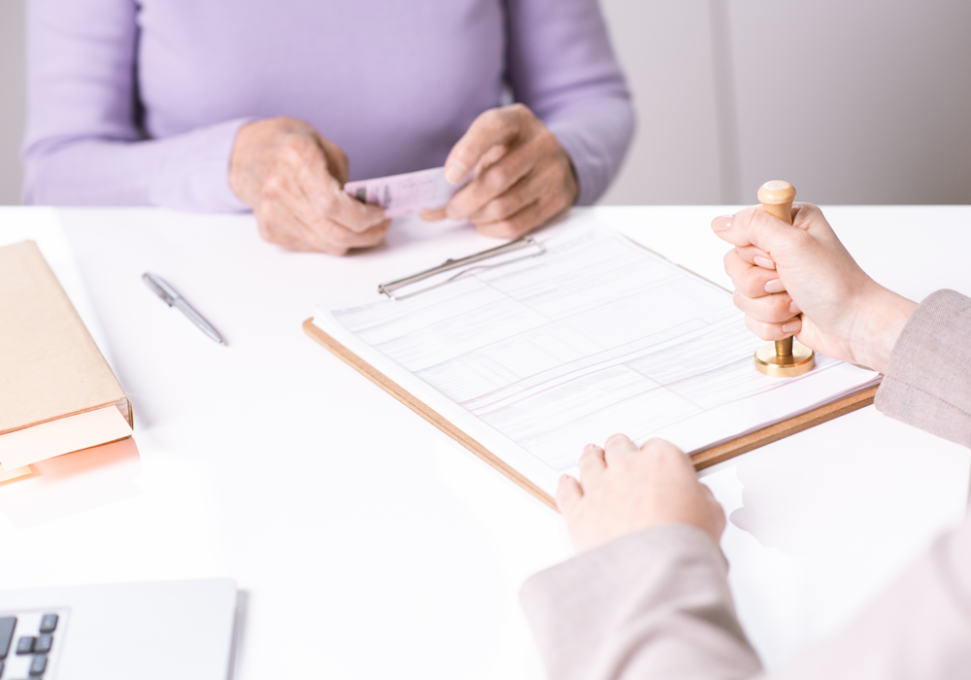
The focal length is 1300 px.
which one is more distant the clipboard at pixel (505, 467) or the silver pen at pixel (180, 305)
Options: the clipboard | the silver pen
the silver pen
whether the point at (242, 288) is farther from the viewer than the point at (632, 510)
Options: Yes | No
Yes
Let me know the depth of the metal clipboard clip at pixel (463, 263).
Options: 37.5 in | 20.3 in
37.5 in
Estimate how far from the lens the point at (412, 347) is.
Options: 52.6 in | 33.3 in
33.3 in
How far does the camera sit from the point at (238, 217)?
Options: 77.2 in | 43.4 in
43.4 in
